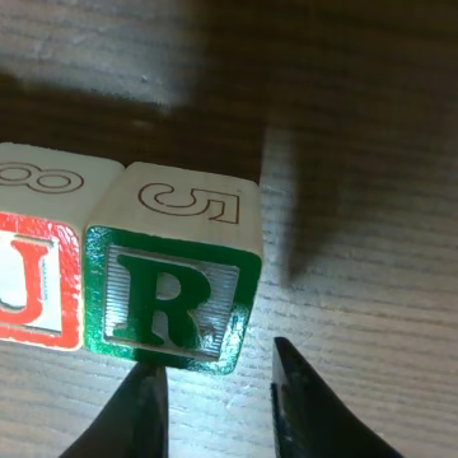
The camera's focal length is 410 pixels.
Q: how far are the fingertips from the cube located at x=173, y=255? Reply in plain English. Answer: Straight-line range from the fingertips to the cube located at x=173, y=255: 4.0 cm.
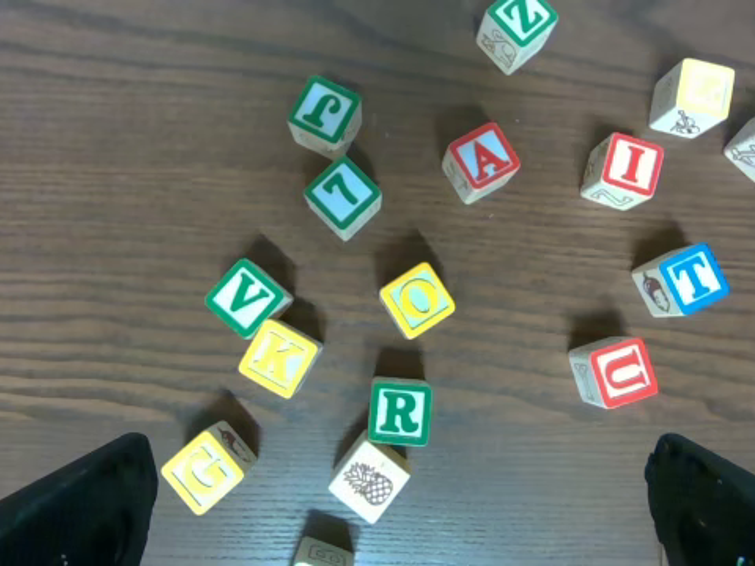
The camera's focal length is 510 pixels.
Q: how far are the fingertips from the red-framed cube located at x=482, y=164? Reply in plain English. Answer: Straight-line range from the fingertips to the red-framed cube located at x=482, y=164: 20.3 cm.
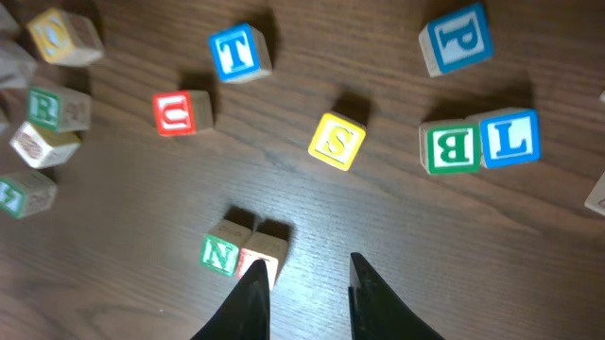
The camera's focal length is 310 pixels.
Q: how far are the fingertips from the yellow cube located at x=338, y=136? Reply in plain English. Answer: Straight-line range from the fingertips to the yellow cube located at x=338, y=136: 12.2 cm.
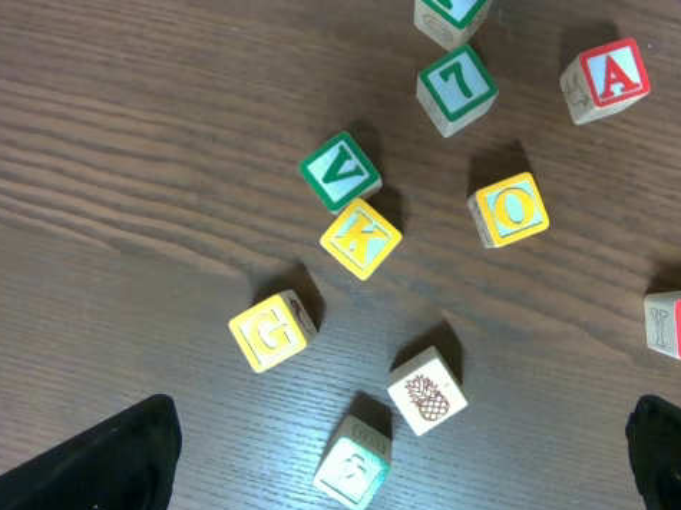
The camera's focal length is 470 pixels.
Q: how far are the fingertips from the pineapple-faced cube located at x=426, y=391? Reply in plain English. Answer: Straight-line range from the fingertips to the pineapple-faced cube located at x=426, y=391: 13.7 cm.
